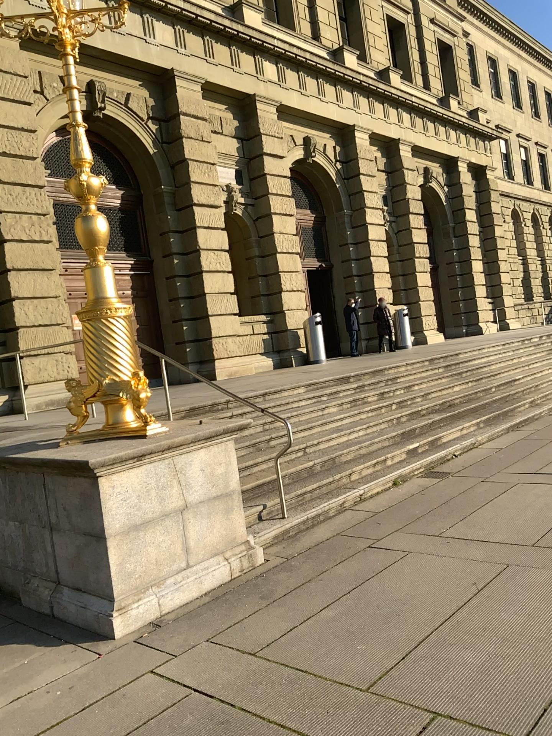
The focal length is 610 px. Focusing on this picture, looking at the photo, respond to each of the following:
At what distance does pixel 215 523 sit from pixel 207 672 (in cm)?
145

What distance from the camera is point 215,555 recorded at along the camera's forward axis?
15.0 feet

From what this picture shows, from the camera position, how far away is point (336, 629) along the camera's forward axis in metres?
3.47

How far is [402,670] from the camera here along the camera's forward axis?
294cm

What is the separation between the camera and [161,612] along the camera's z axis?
4.11m

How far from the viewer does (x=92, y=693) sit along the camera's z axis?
3.16 m

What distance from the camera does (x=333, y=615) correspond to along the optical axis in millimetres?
3658

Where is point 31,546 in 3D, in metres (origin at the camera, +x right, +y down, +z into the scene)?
(-1.78, 1.37, 4.50)

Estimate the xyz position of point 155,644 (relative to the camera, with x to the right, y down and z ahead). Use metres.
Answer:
(-0.71, 1.70, 3.67)

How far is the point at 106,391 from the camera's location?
464 cm

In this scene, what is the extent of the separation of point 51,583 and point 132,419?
1.30 m

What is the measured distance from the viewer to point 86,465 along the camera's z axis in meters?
4.01

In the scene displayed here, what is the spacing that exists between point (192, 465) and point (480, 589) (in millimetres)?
2080

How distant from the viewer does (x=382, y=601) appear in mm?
3756

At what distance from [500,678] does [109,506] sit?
8.00 ft

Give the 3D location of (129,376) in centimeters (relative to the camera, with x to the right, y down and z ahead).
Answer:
(-109, 13, 462)
